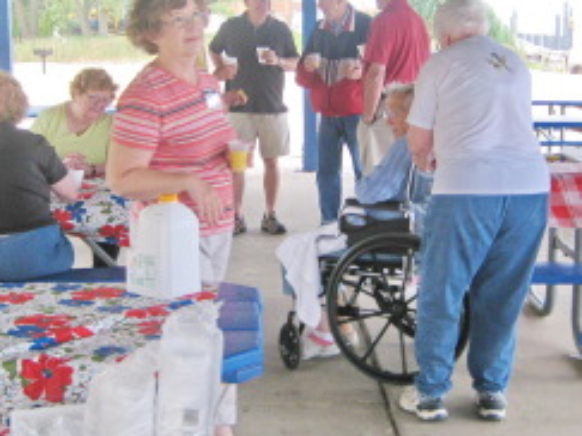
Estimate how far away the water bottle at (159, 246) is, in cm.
213.5
